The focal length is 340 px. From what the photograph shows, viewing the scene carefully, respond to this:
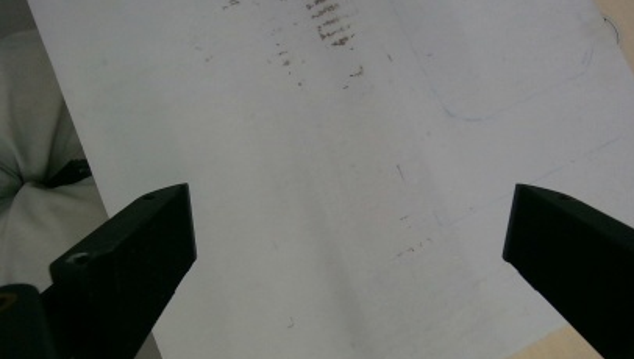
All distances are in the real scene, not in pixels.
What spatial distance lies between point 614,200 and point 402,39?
248 mm

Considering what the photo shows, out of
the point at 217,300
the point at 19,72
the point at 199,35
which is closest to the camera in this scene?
the point at 217,300

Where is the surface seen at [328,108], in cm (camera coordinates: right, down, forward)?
(1.0, -6.3, 29.9)

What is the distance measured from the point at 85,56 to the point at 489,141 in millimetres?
362

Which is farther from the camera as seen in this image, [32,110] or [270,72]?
[32,110]

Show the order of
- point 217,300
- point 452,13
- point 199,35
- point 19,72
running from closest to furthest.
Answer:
point 217,300 → point 199,35 → point 452,13 → point 19,72

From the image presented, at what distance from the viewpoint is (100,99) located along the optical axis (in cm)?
28.2

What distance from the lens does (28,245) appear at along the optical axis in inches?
14.44

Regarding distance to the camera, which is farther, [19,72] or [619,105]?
[19,72]

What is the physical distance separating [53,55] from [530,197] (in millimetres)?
356

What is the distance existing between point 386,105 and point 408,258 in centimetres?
13.5

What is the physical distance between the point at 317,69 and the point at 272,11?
0.068 metres

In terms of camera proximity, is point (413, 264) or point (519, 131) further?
point (519, 131)

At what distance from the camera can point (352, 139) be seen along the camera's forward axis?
29.7cm

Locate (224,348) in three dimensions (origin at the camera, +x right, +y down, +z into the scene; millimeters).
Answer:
(-73, 133, 265)

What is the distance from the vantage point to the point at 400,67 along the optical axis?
31.0 centimetres

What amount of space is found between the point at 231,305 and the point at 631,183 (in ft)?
1.243

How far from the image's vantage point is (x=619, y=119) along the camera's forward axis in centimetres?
32.4

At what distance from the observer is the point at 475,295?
288 mm

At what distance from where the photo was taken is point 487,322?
0.939 ft

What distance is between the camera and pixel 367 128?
11.78 inches

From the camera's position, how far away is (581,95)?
12.76 inches

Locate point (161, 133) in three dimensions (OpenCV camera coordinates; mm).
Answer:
(-130, -39, 283)
